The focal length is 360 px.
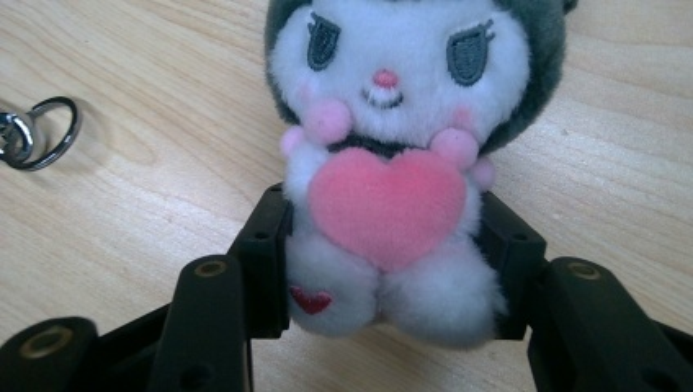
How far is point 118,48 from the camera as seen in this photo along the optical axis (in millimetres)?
130

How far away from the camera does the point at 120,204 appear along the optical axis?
0.128 m

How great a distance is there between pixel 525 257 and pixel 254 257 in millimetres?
55

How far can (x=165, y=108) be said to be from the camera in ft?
0.419

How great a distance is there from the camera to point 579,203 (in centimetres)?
11.7

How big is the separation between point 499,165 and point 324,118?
71 millimetres

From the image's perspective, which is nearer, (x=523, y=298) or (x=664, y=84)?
(x=523, y=298)

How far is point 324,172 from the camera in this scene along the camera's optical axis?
0.258 ft

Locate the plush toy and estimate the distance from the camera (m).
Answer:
[391, 164], 0.077 m

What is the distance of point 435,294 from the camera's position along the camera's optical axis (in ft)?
0.238

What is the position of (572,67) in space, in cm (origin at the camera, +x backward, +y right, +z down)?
(-11.9, 7.7, -4.3)

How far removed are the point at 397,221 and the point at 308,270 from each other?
2.2 centimetres

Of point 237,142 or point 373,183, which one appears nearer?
point 373,183

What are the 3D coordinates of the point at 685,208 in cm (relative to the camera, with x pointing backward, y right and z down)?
(-11.5, 11.1, 0.4)

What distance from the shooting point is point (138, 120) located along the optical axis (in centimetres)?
12.8

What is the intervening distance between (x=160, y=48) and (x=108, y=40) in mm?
21

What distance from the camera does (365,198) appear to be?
7.5 cm
